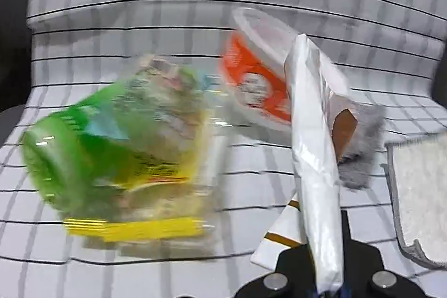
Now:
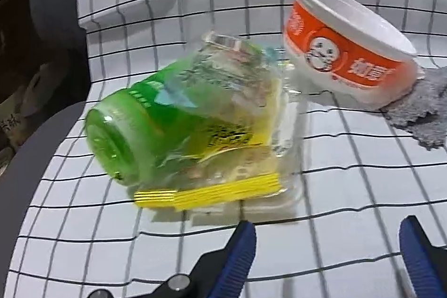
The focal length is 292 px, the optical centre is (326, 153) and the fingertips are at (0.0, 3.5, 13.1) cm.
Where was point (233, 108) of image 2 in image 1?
[161, 141]
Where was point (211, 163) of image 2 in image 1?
[138, 195]
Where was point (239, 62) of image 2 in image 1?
[172, 90]
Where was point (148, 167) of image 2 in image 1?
[78, 194]
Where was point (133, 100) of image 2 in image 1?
[66, 127]
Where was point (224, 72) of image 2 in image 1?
[156, 101]
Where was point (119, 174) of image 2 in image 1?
[51, 197]
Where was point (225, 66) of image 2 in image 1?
[157, 95]
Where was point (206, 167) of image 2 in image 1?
[133, 198]
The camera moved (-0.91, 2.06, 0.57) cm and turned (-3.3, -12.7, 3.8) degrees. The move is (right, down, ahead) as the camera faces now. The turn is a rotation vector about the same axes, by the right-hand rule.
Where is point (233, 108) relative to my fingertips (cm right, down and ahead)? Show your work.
Match in image 1: (161, 141)
Lens distortion: too large to triangulate
Estimated depth ≈ 22.1 cm
Right of the camera ≈ -7.3 cm
Down from the camera ≈ -3.6 cm
From the fingertips = (right, down, depth) - fingertips = (-7.3, -3.6, 22.1) - (0.0, 3.5, 13.1) = (-7.3, -7.1, 9.0) cm
Between the fingers? no
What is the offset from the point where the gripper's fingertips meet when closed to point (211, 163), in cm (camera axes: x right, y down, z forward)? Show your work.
Match in image 1: (138, 195)
Lens distortion: too large to triangulate
Estimated depth ≈ 20.0 cm
Right of the camera ≈ -8.3 cm
Down from the camera ≈ 0.8 cm
From the fingertips = (right, down, depth) - fingertips = (-8.3, 0.8, 20.0) - (0.0, 3.5, 13.1) = (-8.3, -2.7, 6.9) cm
Between the fingers? no
